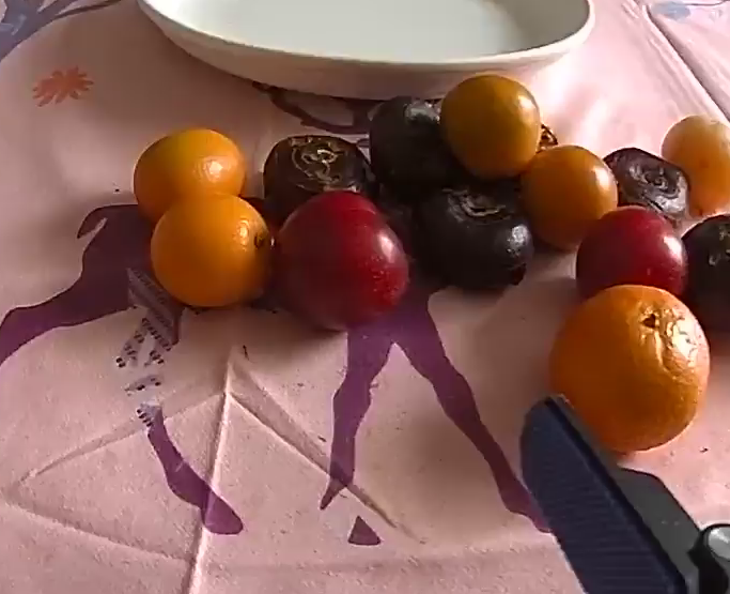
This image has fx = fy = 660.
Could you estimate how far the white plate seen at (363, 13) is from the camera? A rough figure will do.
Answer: The camera is separated from the white plate seen at (363, 13) by 0.36 m.
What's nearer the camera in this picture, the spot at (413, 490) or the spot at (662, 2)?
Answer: Comparing the spot at (413, 490) with the spot at (662, 2), the nearer to the camera is the spot at (413, 490).
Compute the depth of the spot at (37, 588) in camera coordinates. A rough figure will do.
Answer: Relative to the camera, the spot at (37, 588) sits at a depth of 0.14 m.
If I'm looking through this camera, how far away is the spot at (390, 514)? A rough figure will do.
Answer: From the lens, the spot at (390, 514) is about 0.16 m away.
